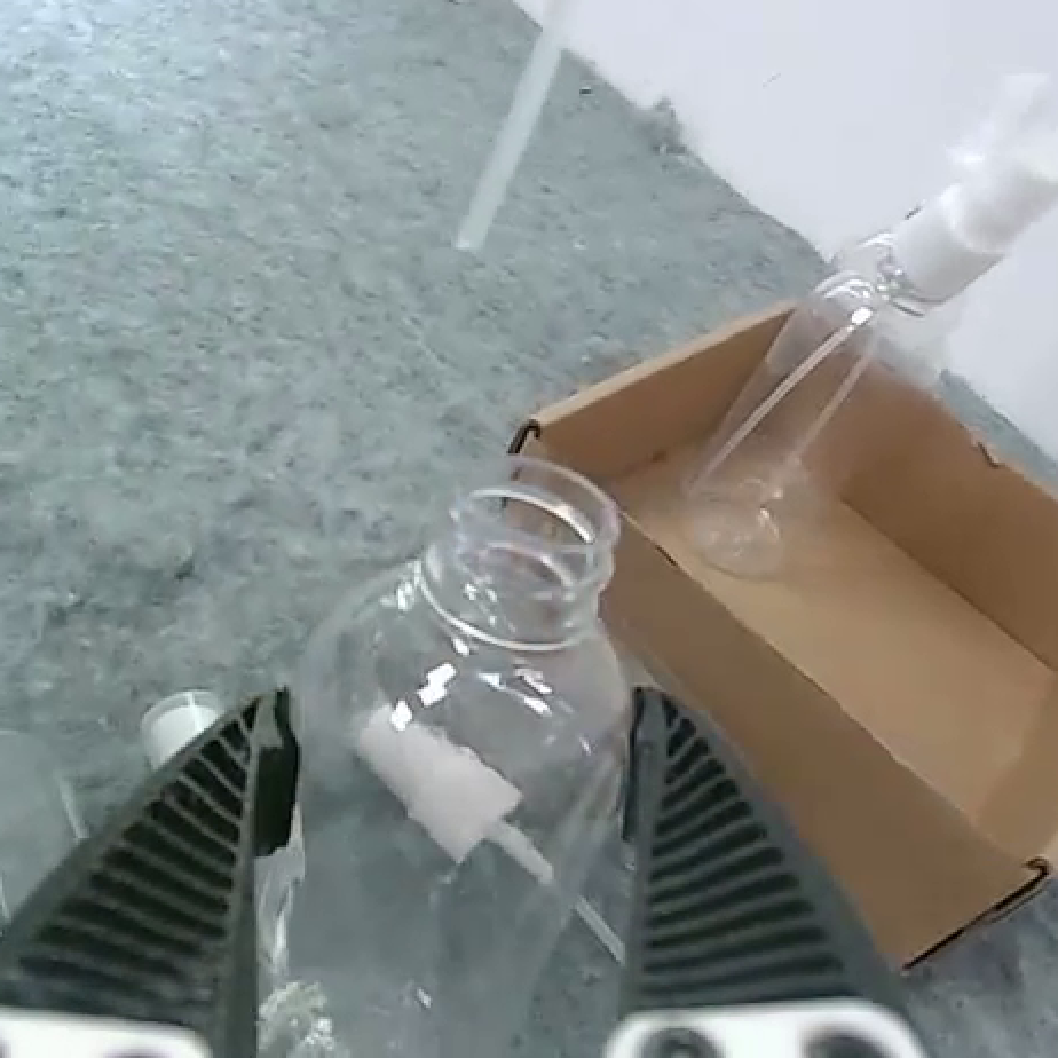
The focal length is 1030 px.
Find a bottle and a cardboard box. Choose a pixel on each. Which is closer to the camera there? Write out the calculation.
Bottle: pixel (461, 690), depth ~ 12.0 cm
Cardboard box: pixel (935, 685), depth ~ 31.3 cm
Depths: 12.0 < 31.3
Answer: bottle
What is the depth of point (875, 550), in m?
0.35
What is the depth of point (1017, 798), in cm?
26.7
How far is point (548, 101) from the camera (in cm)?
51.6
